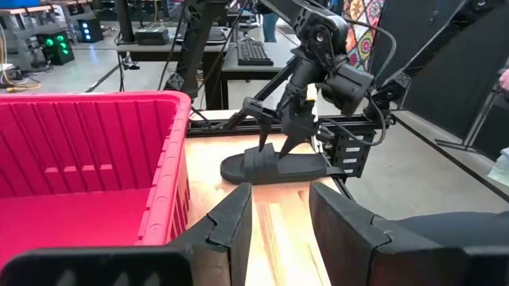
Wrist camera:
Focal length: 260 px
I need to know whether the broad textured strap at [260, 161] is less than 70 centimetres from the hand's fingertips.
Yes.
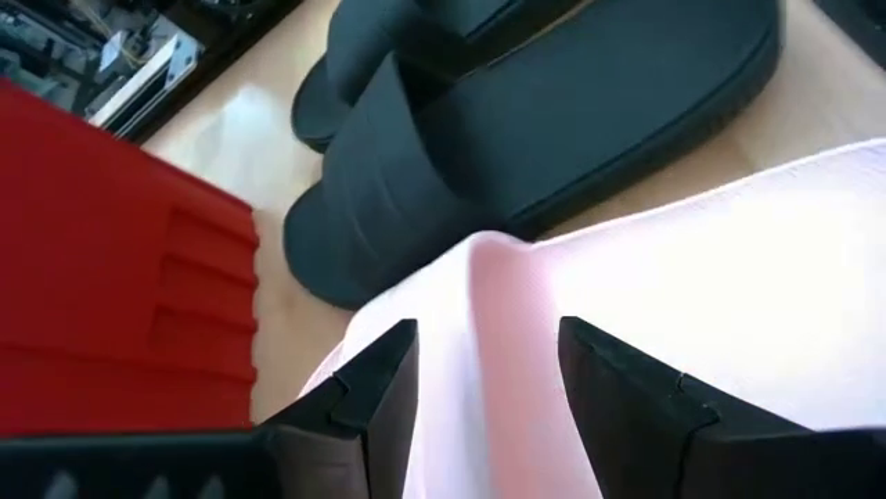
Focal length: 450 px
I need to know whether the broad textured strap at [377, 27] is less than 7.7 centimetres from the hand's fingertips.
No.
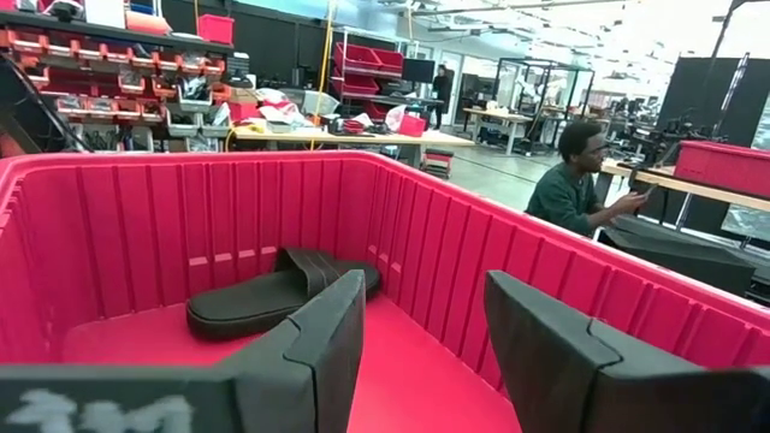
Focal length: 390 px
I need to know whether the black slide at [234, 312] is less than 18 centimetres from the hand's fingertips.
No.
